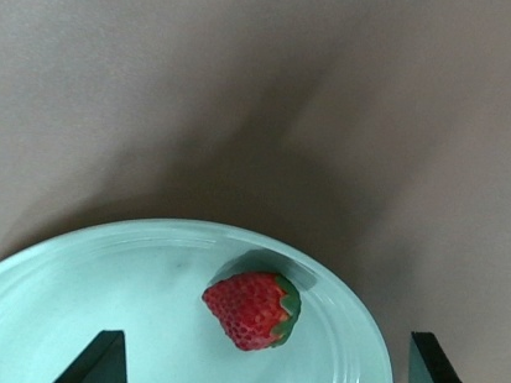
- How far is the red strawberry located at <255, 304> from the fingertips, broken down into sideways, up-down and forward-back?
- Left by 0.006 m, up by 0.006 m, forward by 0.018 m
- Right or left: which way to slide the gripper toward the plate located at <3, 337>?
- Left
- How much farther forward along the gripper's pointing direction is the plate located at <3, 337> than the fingertips?
- Approximately 0.023 m
